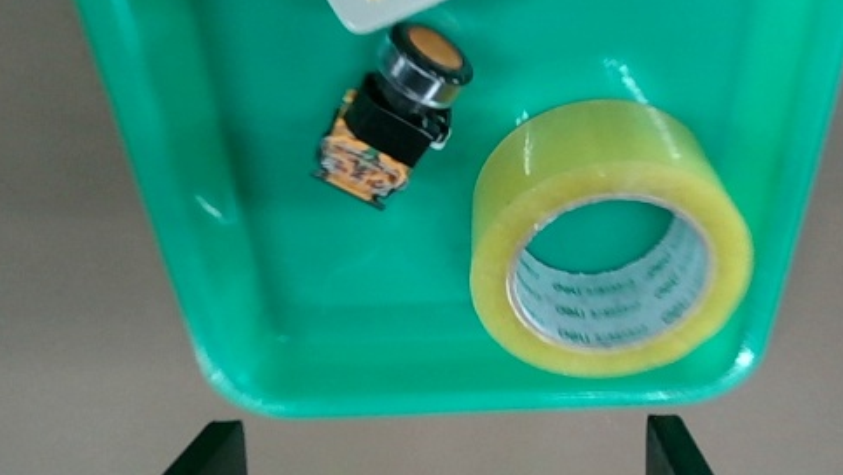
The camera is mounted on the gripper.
[request] If I push the tape from its right side, will it move away from the centre or toward the centre of the photo?
[reply] toward the centre
[request] If the camera had to face the tape squarely, which way would it rotate, right or left?
[reply] right
